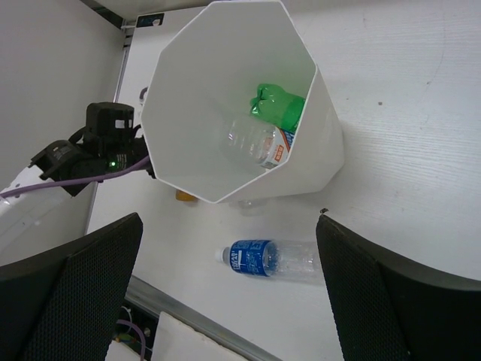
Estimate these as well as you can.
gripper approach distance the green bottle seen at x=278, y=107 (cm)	29
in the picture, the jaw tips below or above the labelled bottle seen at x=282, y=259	above
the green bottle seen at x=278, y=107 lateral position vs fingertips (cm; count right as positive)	6
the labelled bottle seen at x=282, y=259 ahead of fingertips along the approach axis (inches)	6
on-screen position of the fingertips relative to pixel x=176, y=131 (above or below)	below
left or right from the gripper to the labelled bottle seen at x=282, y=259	right
